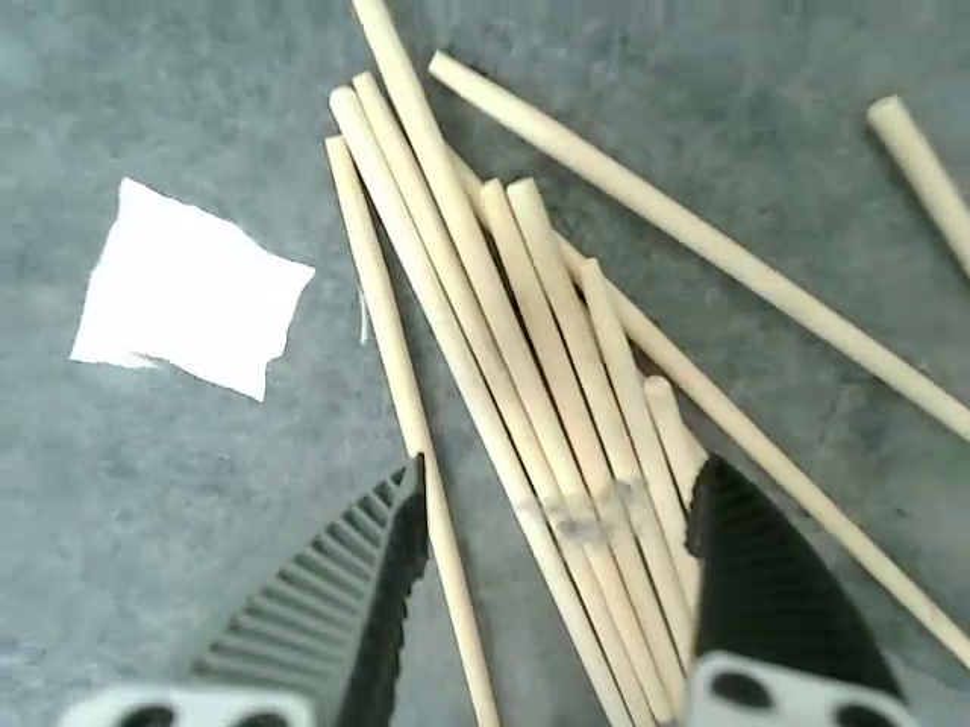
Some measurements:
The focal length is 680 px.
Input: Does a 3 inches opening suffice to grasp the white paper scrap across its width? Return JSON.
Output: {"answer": true}
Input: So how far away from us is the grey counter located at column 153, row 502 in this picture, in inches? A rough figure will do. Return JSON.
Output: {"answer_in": 6}
